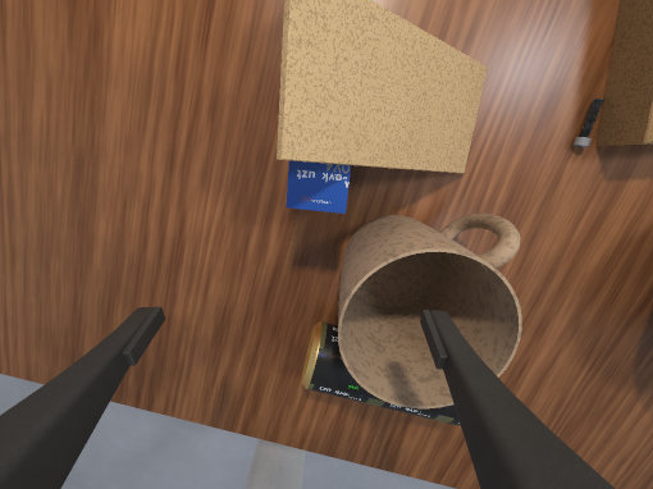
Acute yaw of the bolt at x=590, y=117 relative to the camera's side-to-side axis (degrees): 80°
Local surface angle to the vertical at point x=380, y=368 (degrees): 2°
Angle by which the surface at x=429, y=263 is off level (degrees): 0°
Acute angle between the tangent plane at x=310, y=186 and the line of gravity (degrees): 90°
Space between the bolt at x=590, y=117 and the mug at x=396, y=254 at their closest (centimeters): 9 centimetres
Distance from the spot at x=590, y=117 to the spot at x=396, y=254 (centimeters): 19 centimetres
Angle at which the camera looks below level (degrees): 74°
